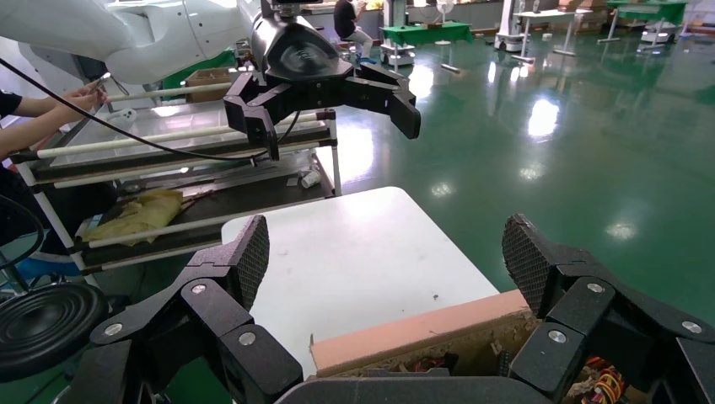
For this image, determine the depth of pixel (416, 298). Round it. 78 cm
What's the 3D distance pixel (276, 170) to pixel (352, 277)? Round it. 116 cm
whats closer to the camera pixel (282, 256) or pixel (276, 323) pixel (276, 323)
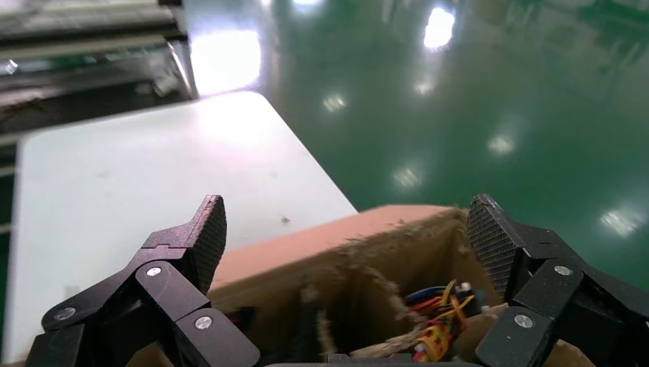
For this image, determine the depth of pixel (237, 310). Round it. 31 cm
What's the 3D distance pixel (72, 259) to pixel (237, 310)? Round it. 43 cm
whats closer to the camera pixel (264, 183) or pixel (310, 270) pixel (310, 270)
